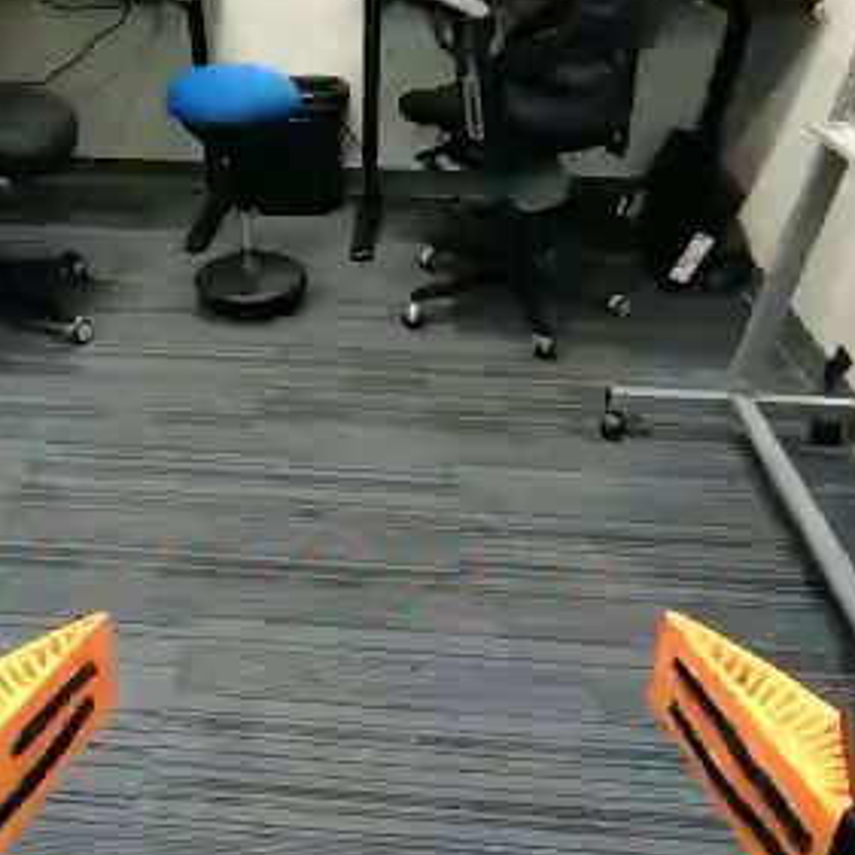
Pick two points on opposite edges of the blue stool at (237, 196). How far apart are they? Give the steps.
True span ≈ 60.6 cm
Edge pixels: (233, 64), (241, 316)
Apparent span = sqrt((241 - 233)^2 + (316 - 64)^2) = 252 px
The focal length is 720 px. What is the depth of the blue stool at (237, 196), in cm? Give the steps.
Depth = focal length * true span / apparent span = 720 * 60.6 / 252 = 173.1 cm
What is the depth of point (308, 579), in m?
1.323
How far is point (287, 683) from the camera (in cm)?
115.9
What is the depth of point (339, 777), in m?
1.043
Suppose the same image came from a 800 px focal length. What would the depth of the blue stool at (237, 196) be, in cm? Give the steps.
Depth = focal length * true span / apparent span = 800 * 60.6 / 252 = 192.4 cm
